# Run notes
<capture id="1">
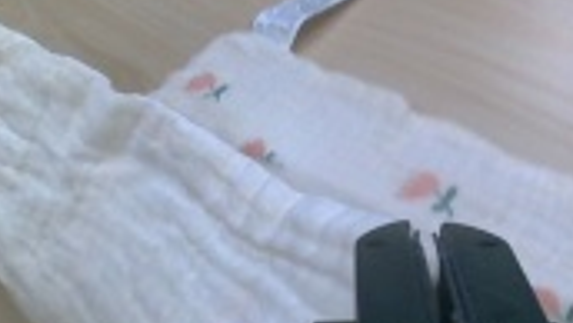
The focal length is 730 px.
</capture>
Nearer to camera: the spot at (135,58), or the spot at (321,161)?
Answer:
spot at (321,161)
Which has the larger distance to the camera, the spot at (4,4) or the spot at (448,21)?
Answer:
spot at (4,4)
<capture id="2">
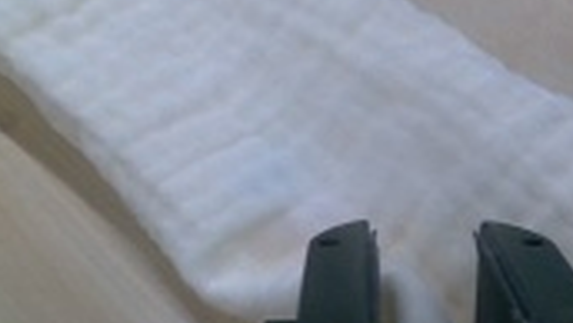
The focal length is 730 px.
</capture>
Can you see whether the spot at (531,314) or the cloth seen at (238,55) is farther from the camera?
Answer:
cloth seen at (238,55)
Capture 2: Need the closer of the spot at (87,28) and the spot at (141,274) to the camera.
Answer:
spot at (141,274)
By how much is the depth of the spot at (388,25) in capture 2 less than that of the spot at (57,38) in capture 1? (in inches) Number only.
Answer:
14.1
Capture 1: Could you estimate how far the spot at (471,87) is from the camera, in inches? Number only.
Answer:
13.2
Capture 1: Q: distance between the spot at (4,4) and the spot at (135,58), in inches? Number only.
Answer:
6.7
